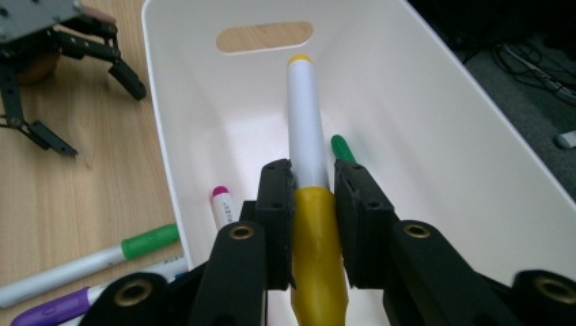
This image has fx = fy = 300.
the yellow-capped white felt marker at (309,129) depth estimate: 13 cm.
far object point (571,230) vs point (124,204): Point (124,204).
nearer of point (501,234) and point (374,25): Point (501,234).
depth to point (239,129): 31 cm.
